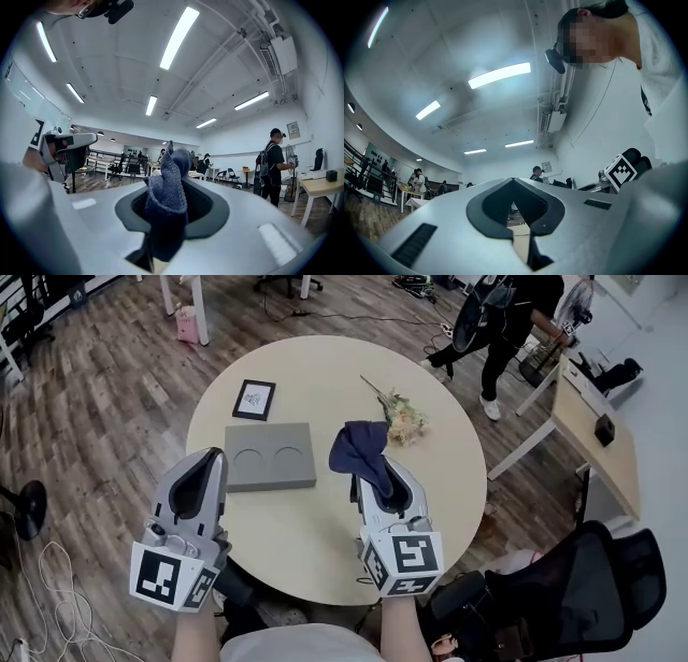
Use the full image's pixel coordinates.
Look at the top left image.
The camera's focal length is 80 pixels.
The z-distance from the camera to the surface at (178, 71) is 2.07 m.
From the lens, the surface at (180, 104) is about 3.35 m away.
The surface at (118, 104) lies at roughly 3.73 m from the camera.
